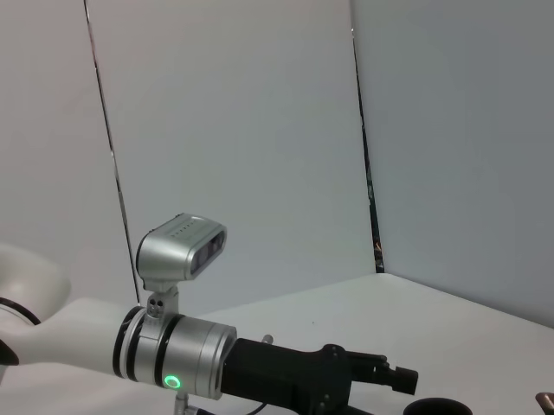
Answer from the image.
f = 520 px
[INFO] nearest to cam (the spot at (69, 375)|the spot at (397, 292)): The spot at (69, 375).
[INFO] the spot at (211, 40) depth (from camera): 767 mm.
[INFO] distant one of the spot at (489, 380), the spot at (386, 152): The spot at (386, 152).
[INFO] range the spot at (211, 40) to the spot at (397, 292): 468 mm.
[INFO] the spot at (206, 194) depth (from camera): 793 mm.
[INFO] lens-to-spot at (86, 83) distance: 712 mm.
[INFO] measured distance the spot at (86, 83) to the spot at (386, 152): 460 mm.
